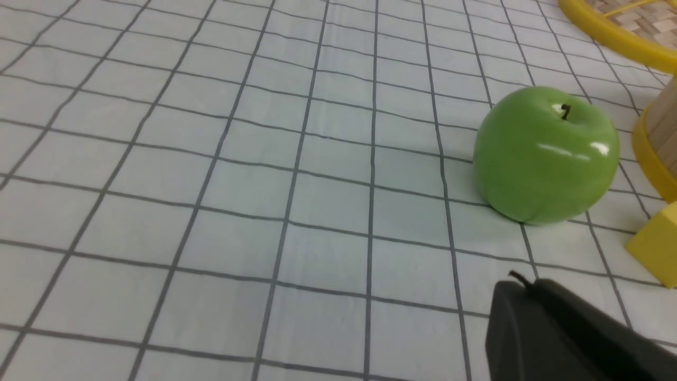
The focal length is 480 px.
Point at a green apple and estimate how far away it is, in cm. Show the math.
Location: (546, 144)
Opposite edges: (480, 126), (607, 189)
Size in the image = sqrt((607 - 480)^2 + (189 - 126)^2) = 142 px
True size: about 7.9 cm
Distance from the camera = focal length * true size / size in the image = 480 * 7.9 / 142 = 26.7 cm
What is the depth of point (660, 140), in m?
0.357
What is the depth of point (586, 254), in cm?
29.2
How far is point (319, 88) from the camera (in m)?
0.359
